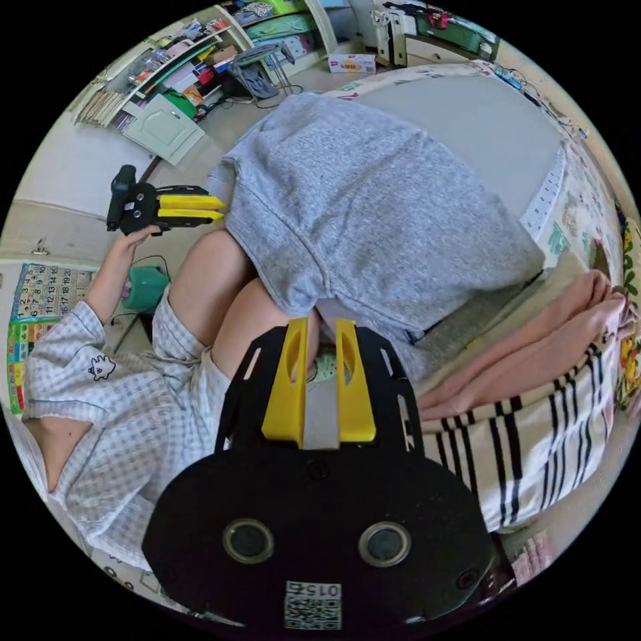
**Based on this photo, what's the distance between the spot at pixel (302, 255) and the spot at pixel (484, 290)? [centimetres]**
41.8 cm

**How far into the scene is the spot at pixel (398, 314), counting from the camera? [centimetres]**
36.8 cm

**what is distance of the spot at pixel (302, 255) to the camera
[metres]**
0.396 m

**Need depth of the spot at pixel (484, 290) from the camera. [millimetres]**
329 mm

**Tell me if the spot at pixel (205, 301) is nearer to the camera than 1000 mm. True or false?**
True

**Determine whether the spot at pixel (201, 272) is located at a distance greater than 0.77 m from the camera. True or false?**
False

